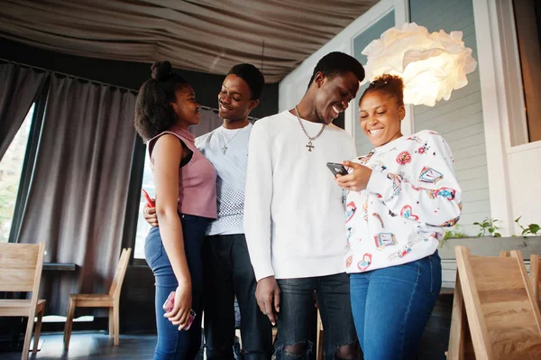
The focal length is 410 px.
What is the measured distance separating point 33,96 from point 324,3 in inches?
123

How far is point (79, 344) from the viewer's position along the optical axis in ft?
11.8

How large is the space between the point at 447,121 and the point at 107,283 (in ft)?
12.1

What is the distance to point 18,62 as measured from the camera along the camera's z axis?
4316 mm

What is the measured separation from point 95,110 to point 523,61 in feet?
13.6

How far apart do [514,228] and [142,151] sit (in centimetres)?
395

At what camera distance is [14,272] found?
2633 mm

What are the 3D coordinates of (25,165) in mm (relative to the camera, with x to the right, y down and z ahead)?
(-2597, -153, 4309)

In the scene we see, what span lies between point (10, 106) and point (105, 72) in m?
1.09

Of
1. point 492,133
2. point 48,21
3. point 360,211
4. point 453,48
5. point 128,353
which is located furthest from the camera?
point 48,21

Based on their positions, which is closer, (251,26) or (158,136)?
(158,136)

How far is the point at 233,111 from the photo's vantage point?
1.46 m

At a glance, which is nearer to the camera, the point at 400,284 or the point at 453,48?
the point at 400,284

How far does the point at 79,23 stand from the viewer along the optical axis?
3990 millimetres

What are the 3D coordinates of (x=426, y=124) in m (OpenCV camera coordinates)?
(1.29, -0.45, 3.34)

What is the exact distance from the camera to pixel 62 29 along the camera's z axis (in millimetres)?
4059

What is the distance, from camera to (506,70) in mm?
2814

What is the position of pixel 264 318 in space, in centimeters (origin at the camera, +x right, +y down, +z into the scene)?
(-2, 37, 110)

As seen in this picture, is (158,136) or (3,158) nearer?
(158,136)

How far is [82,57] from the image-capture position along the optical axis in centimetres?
467

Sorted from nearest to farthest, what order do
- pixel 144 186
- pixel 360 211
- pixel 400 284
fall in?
1. pixel 400 284
2. pixel 360 211
3. pixel 144 186

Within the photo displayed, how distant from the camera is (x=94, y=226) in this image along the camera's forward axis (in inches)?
174

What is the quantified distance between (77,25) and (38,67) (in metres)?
0.76
